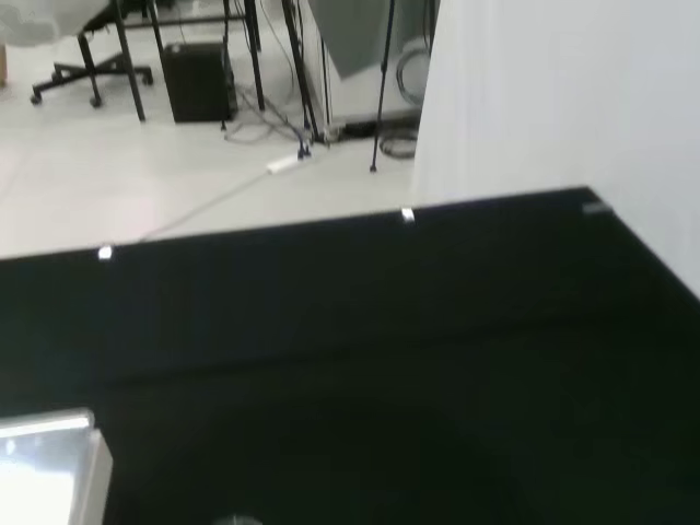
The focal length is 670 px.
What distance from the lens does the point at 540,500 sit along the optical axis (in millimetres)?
663

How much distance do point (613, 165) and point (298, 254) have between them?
1.742ft

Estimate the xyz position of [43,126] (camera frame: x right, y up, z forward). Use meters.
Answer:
(-1.526, 0.677, 3.323)

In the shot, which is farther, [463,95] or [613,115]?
[463,95]

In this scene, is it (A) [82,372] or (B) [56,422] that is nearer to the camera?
(B) [56,422]

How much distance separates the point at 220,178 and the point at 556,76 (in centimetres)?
183.5

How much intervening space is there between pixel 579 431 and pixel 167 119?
9.770 ft

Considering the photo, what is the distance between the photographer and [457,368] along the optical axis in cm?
81.9

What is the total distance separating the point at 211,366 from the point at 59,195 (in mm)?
2181

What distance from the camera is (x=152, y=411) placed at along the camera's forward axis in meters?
0.78

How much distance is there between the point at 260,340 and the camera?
87.7cm

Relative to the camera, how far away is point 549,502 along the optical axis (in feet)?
2.17

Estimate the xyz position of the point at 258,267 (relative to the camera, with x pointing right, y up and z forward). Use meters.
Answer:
(-0.144, -0.006, 1.016)

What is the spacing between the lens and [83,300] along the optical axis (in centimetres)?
96.8

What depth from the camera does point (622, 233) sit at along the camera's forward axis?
1.05 metres

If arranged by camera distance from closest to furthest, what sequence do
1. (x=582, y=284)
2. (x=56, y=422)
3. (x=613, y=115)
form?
(x=56, y=422) → (x=582, y=284) → (x=613, y=115)

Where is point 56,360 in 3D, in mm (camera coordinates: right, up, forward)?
(-380, -125, 864)

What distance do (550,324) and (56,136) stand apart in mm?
2956

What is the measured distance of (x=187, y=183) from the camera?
2770 millimetres

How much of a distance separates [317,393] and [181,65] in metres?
2.65

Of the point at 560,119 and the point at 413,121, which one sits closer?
the point at 560,119

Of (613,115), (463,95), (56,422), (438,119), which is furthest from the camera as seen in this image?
(438,119)

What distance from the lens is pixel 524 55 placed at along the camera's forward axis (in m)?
1.30
